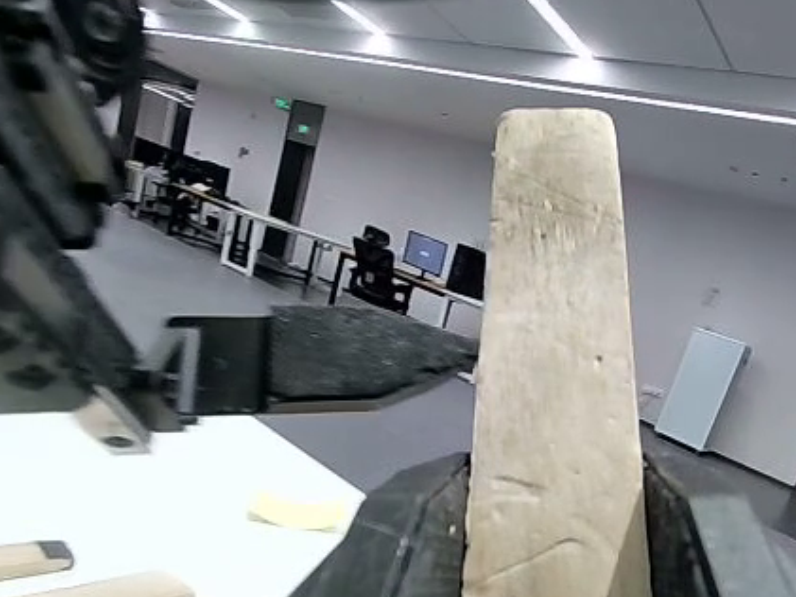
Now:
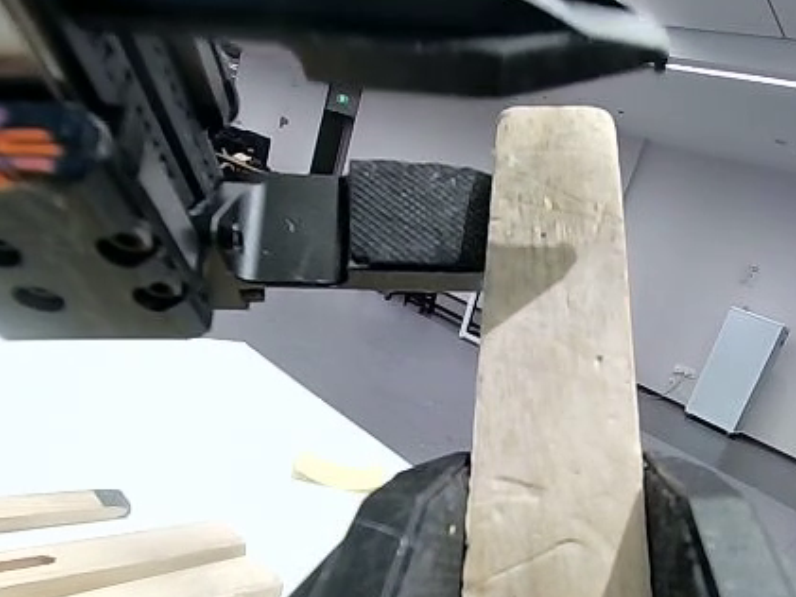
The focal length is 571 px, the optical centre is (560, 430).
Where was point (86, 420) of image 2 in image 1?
[29, 468]
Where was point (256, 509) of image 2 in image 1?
[208, 554]
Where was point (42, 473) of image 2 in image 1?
out of view
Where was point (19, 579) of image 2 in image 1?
out of view
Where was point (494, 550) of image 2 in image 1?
moved
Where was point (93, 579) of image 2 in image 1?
out of view
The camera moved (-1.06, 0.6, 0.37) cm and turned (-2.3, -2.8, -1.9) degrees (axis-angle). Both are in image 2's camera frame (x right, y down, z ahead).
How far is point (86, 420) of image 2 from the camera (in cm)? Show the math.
In image 1: (29, 468)
Lens distortion: small
Corrected for the turn = (29, 468) rotated by (2.3, 2.8, 1.9) degrees = (79, 428)
Shift in y = 428 − 420 = 8 px, too small to triangulate
Estimated depth ≈ 46.4 cm
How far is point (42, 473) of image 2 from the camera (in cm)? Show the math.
In image 1: out of view, so can't triangulate
Estimated depth ≈ 38.6 cm
